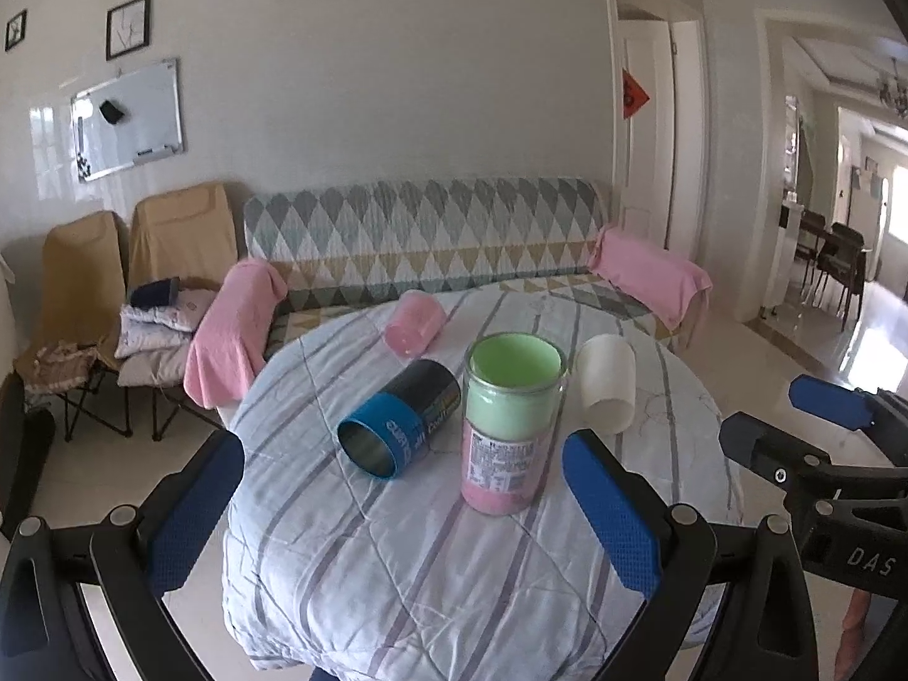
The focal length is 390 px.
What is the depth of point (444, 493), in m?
0.293
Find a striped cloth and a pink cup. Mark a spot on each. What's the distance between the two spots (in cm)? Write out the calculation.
Striped cloth: pixel (448, 614), depth ~ 19.7 cm
Pink cup: pixel (417, 319), depth ~ 48.0 cm
Gap across the image ~ 19.3 cm
Depth gap = 48.0 - 19.7 = 28.3 cm
Total distance = sqrt(gap across the image**2 + depth gap**2) = sqrt(19.3**2 + 28.3**2) = 34.3 cm
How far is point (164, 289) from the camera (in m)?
1.226
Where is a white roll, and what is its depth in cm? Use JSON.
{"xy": [605, 362], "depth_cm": 34.3}
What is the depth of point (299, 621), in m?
0.212
